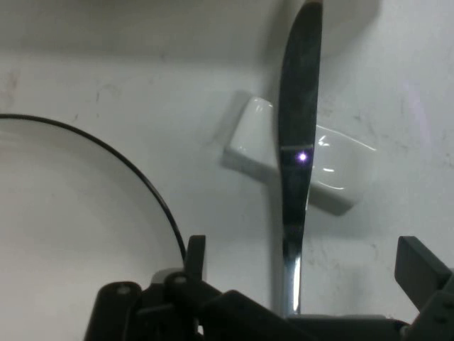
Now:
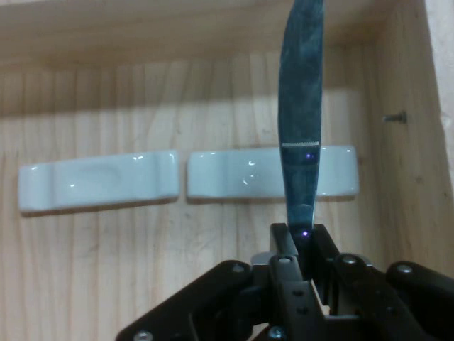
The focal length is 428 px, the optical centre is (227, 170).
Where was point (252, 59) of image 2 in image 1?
out of view
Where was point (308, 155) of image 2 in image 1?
moved
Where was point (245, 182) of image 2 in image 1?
out of view
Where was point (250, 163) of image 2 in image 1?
out of view
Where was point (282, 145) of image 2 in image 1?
moved
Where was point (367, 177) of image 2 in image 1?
out of view
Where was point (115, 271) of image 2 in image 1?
out of view
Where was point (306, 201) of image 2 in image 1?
moved
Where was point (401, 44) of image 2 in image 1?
out of view
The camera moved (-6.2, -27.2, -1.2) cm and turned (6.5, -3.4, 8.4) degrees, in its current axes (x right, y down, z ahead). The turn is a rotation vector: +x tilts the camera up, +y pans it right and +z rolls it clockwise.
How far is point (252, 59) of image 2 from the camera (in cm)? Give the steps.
Same point in image 1: out of view, so can't triangulate
Depth ≈ 31.5 cm
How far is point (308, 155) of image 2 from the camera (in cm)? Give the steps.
Same point in image 1: it moved, so can't triangulate
Depth ≈ 17.7 cm
